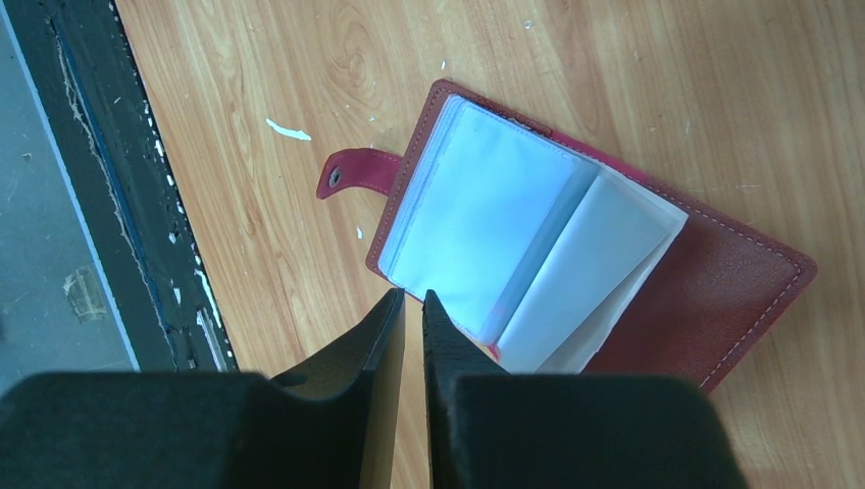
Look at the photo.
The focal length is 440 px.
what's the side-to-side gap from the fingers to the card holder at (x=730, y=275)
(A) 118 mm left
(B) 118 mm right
(B)
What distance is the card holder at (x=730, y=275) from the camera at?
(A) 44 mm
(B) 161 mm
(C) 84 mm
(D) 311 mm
(B)
